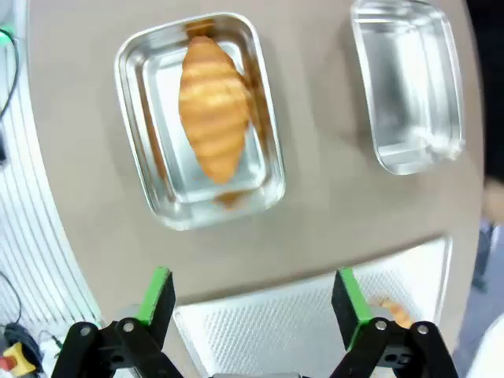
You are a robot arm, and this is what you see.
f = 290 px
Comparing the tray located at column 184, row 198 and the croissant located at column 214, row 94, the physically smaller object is the croissant.
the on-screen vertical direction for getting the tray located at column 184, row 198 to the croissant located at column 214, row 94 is up
